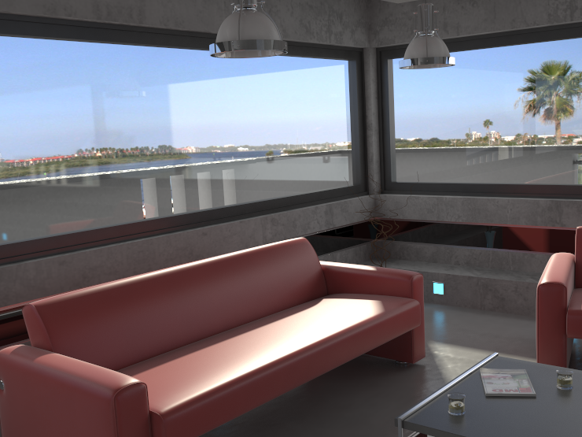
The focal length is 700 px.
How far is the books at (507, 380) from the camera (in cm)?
341.2
